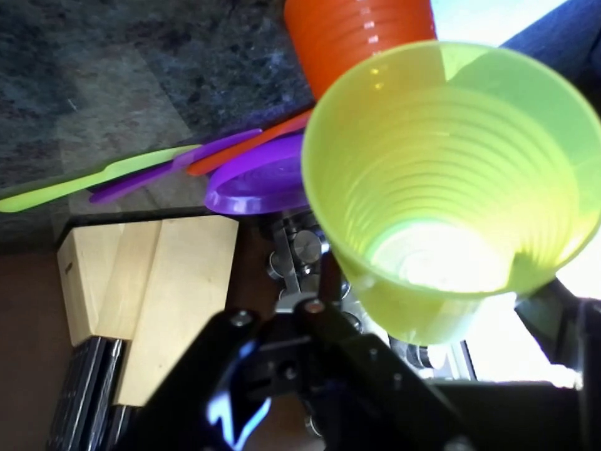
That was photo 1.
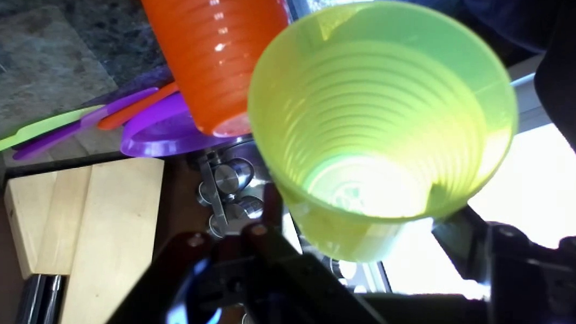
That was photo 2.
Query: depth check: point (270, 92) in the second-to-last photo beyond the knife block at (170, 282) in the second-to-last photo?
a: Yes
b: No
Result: b
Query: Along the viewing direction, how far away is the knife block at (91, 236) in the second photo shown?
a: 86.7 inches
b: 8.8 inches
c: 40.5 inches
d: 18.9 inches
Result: d
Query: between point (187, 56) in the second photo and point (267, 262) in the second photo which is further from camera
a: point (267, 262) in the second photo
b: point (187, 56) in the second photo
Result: b
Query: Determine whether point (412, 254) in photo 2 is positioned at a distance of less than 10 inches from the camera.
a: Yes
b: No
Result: b
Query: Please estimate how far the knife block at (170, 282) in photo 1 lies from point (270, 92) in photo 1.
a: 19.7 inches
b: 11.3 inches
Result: b
